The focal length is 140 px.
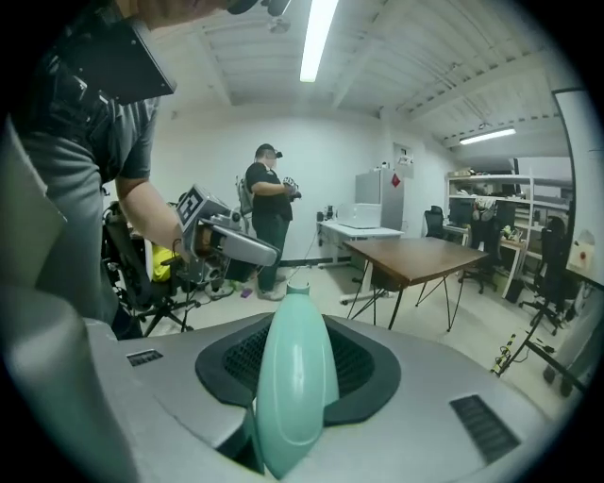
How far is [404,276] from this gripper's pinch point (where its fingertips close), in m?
0.715

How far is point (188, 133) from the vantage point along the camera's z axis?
92.97 inches

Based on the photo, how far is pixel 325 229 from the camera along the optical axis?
3089 millimetres

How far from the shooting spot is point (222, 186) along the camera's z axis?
272.6cm

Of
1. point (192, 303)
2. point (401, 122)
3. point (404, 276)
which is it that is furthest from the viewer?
point (401, 122)

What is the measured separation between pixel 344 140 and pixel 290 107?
143.2 cm

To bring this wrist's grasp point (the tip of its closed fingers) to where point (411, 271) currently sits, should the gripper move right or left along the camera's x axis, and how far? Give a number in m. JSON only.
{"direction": "right", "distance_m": 0.595}

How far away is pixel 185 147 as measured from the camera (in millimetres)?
2427

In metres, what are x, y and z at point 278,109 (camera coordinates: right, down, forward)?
(-0.440, -2.789, 2.504)

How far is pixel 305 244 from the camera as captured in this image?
316.6cm

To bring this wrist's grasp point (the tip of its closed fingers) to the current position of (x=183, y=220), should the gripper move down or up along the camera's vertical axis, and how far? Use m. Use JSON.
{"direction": "up", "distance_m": 0.091}

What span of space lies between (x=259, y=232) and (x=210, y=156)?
90.20 inches

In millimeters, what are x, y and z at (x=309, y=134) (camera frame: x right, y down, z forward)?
(215, -2210, 2686)

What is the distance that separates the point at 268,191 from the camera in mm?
1637

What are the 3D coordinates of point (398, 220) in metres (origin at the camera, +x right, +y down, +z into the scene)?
(1.947, -0.333, 2.462)

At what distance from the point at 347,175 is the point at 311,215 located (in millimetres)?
1208

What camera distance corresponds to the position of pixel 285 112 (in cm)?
253.2

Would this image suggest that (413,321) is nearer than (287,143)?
Yes

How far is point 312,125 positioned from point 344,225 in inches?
91.85

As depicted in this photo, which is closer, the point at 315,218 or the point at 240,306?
the point at 240,306

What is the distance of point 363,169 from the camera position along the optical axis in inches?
116.10

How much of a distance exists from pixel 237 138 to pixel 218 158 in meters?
0.597

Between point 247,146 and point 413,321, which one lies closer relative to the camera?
point 413,321

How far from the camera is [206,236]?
0.892ft

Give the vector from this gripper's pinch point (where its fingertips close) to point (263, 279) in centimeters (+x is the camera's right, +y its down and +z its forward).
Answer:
(-51.7, 57.8, 194.2)

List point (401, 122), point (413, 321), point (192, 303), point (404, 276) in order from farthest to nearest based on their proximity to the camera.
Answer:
point (401, 122)
point (192, 303)
point (413, 321)
point (404, 276)

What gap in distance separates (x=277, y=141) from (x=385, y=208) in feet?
8.240
